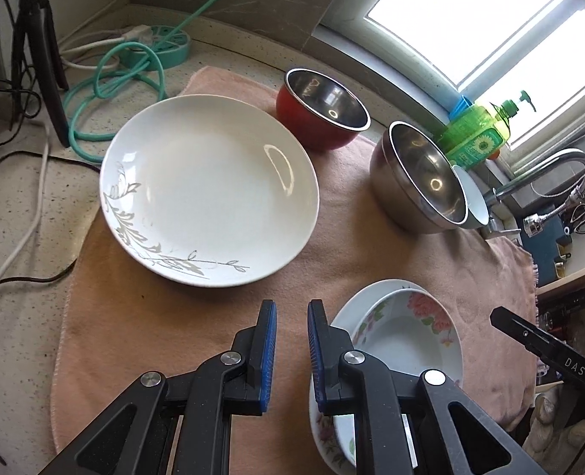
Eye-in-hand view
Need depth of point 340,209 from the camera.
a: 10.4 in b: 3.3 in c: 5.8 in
a
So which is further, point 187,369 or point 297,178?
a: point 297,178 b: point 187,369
a
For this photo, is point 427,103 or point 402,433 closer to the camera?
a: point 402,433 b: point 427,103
a
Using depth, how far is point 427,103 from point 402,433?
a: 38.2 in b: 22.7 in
b
